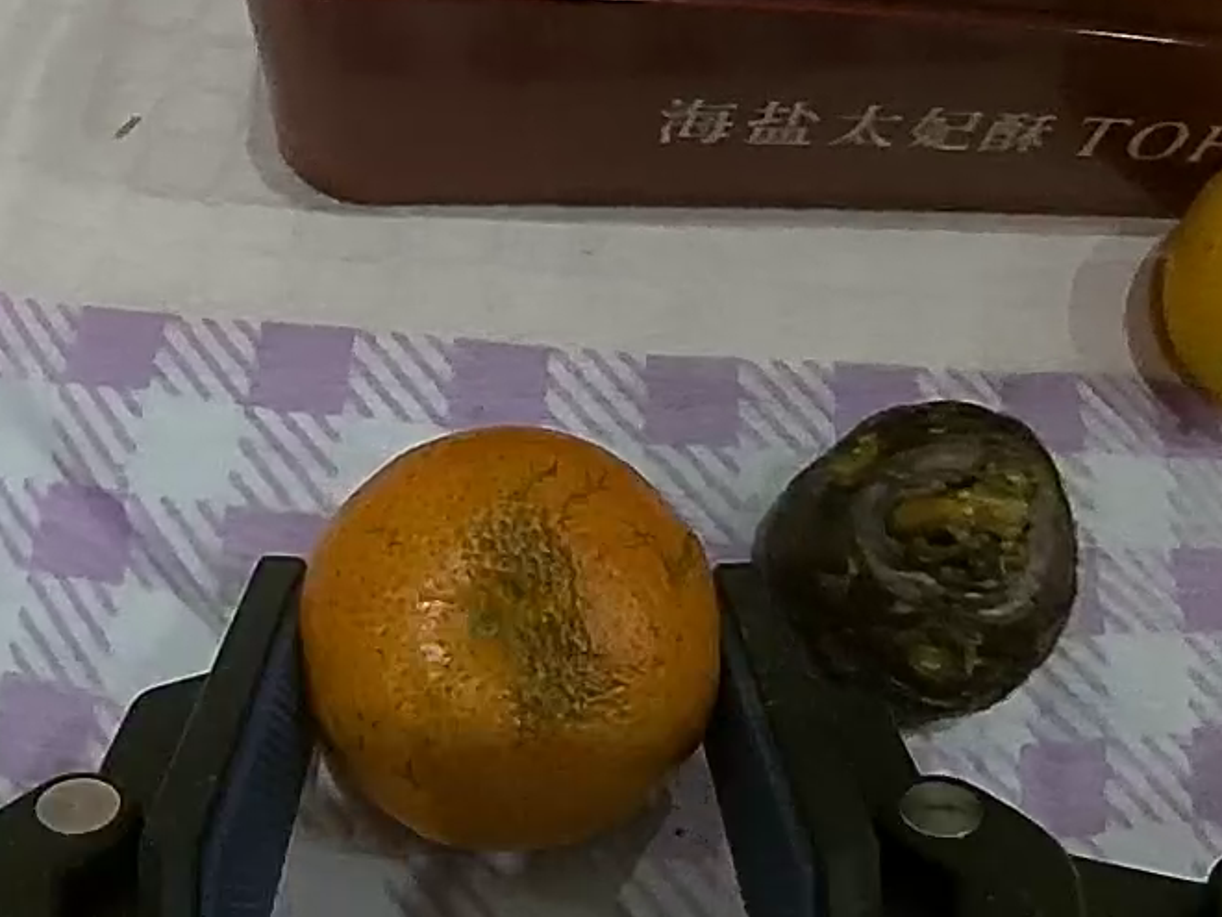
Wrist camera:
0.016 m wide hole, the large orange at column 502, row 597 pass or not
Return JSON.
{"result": false}
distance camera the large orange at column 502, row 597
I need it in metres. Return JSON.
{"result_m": 0.097}
